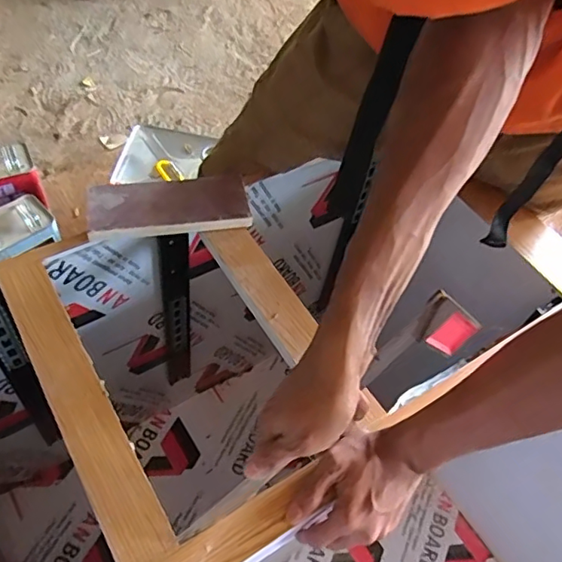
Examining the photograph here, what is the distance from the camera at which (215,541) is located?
1.491ft

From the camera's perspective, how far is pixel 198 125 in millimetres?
1758

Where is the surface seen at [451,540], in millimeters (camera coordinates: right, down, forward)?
(336, 512, 1052)

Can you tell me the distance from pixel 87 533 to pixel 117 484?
2.011 ft

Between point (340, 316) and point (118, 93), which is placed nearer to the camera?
point (340, 316)

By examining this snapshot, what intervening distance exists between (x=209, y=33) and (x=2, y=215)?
1.364 meters

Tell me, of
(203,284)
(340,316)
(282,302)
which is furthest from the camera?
(203,284)

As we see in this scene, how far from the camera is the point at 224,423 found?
1.128 m

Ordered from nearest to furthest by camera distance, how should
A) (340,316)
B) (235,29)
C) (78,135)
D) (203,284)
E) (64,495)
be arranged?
(340,316) < (203,284) < (64,495) < (78,135) < (235,29)

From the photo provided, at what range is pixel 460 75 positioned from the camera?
34.3cm

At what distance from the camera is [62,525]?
3.216ft

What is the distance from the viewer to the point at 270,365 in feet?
3.966

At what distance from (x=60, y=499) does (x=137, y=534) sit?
65.9 centimetres

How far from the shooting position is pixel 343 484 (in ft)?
1.556

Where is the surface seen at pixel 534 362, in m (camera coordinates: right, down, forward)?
(0.164, 0.053, 0.349)

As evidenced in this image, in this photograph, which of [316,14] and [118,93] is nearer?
[316,14]

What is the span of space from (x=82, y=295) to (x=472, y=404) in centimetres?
50.9

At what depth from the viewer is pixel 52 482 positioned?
102.3 centimetres

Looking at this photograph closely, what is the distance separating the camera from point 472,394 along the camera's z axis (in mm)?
407

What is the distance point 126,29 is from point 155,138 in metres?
1.121

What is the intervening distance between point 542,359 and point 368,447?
19.8cm

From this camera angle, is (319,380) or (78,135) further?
(78,135)

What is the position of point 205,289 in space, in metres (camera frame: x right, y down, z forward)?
(-0.122, 0.014, 0.862)
